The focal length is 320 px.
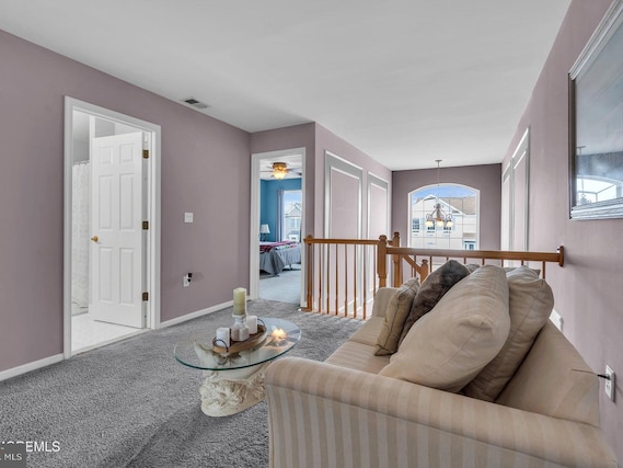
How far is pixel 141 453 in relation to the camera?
4.89 ft

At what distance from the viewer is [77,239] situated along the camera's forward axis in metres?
4.04

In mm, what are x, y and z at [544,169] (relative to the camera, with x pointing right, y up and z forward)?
(1848, 513, 2623)

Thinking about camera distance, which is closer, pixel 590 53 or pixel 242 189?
pixel 590 53

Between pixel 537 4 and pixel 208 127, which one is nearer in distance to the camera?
pixel 537 4

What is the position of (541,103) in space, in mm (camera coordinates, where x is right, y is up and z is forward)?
(1964, 1116, 2826)

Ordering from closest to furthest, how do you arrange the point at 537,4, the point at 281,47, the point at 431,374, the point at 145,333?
the point at 431,374 < the point at 537,4 < the point at 281,47 < the point at 145,333

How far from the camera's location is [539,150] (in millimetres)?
2854

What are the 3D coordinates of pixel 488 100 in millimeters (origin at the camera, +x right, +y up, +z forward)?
(1918, 1450, 3561)

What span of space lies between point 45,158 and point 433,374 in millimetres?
2959

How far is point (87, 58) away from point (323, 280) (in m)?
3.37

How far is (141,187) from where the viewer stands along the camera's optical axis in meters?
3.25

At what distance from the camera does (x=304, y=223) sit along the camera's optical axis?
424cm

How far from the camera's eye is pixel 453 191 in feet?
24.8

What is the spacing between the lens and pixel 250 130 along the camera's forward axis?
4559 mm

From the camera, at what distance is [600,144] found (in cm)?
147

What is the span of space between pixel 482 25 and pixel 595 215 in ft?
5.06

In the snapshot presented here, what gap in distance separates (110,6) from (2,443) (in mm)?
2536

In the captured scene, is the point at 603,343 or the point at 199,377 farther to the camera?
the point at 199,377

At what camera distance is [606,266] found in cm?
148

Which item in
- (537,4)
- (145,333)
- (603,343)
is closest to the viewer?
(603,343)

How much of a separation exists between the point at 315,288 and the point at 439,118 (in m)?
2.72

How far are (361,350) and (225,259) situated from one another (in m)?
2.87
